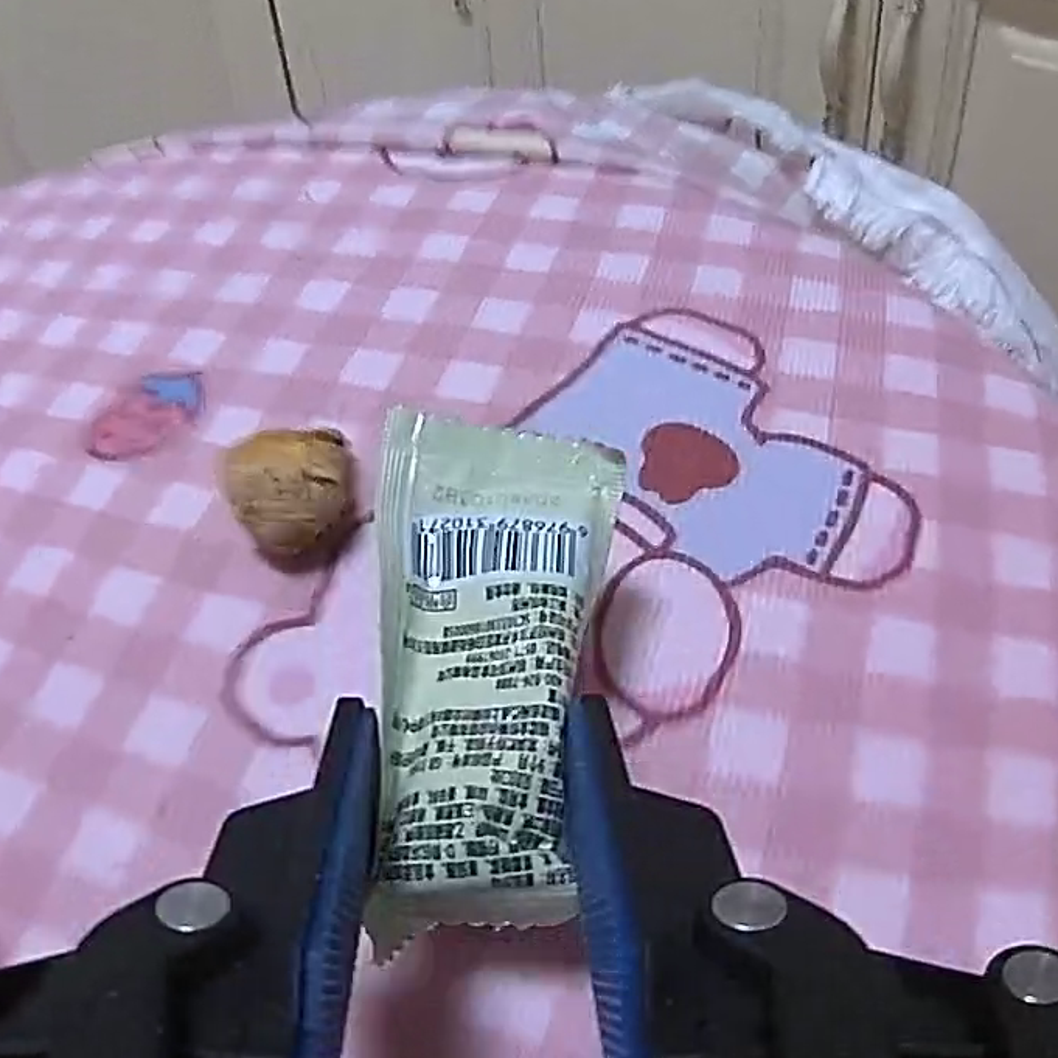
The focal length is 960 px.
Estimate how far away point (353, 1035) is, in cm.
12.2
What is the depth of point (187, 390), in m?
0.221
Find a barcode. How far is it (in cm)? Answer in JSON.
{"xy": [491, 553], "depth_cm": 13.0}
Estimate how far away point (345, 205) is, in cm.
26.9
